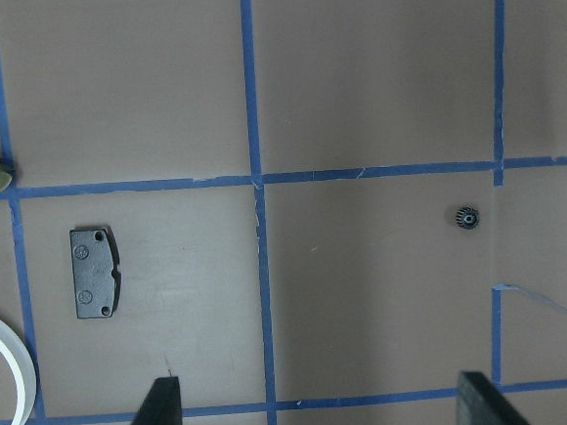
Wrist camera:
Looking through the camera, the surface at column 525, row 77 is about 45.1 centimeters away.
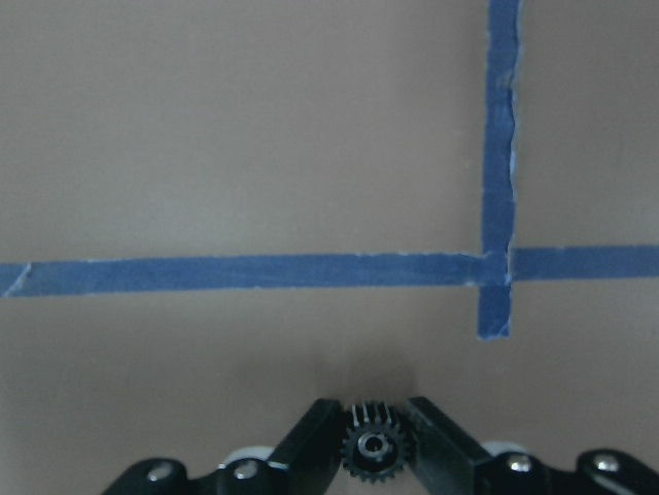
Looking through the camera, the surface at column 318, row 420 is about 13.6 centimeters away.
